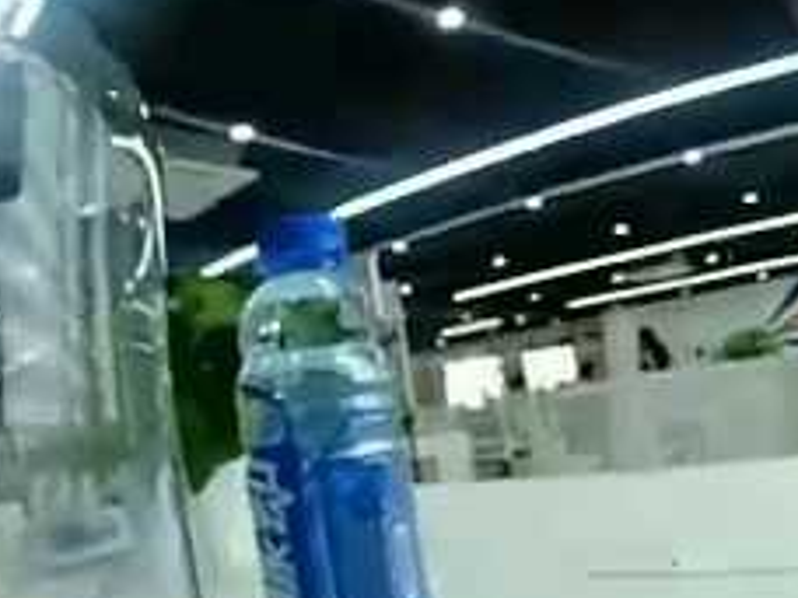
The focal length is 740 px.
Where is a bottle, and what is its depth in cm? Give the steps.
Pixel: (327, 466)
Endpoints: (250, 475), (405, 451)
Apparent size = √((405 - 250)² + (475 - 451)²) = 157 px
True size ≈ 6.5 cm
Distance = focal length × true size / apparent size = 740 × 6.5 / 157 = 30.6 cm
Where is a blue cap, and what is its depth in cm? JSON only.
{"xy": [302, 239], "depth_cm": 30.9}
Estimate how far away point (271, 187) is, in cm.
451.6
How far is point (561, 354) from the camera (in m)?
5.211
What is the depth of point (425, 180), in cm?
461.5
